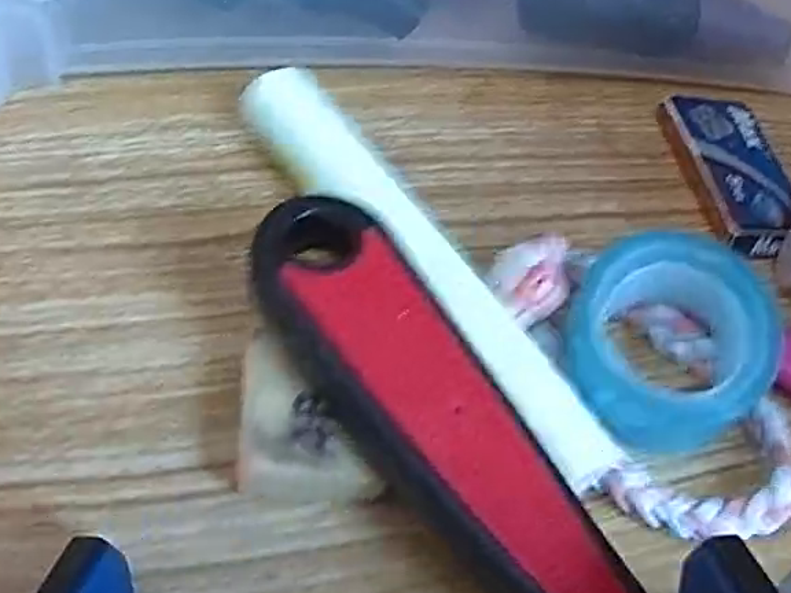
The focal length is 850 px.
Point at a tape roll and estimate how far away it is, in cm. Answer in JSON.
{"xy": [691, 275], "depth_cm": 15.2}
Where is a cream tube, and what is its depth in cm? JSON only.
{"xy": [317, 144], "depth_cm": 16.2}
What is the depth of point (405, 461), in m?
0.120
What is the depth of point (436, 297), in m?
0.135
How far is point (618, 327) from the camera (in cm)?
16.6
